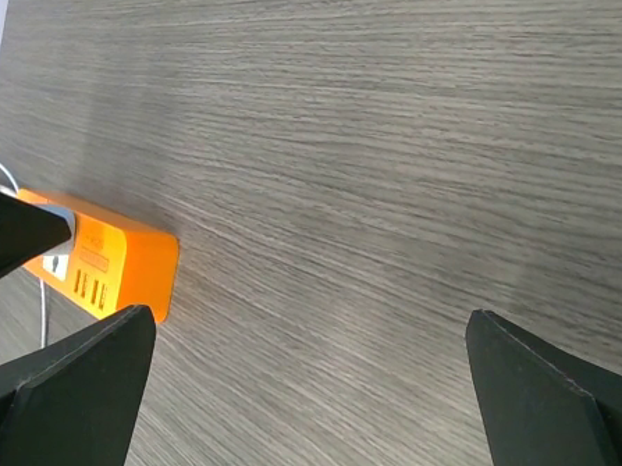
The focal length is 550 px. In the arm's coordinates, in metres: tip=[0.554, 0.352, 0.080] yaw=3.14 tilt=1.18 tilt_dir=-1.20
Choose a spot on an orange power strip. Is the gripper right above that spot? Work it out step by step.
Orange power strip: at (118, 267)
Spot straight below the gripper: (414, 325)
Gap right in the image ≈ -0.149 m
Gap up in the image ≈ 0.030 m
Image right, in the arm's axes = (cos(yaw), sin(yaw)) = (cos(3.14), sin(3.14)) = (-1.000, 0.002)
Image up, in the arm's axes = (-sin(yaw), cos(yaw)) = (-0.002, -1.000)
Move = gap right × image right + gap up × image up = -0.149 × (-1.000, 0.002) + 0.030 × (-0.002, -1.000) = (0.149, -0.030) m
New position = tip + move = (0.554, 0.352) + (0.149, -0.030) = (0.703, 0.322) m
Length of the move = √(0.149² + (-0.030)²) = 0.152 m
Lined up (within 0.02 m)? 0.152 ≥ 0.02, so no
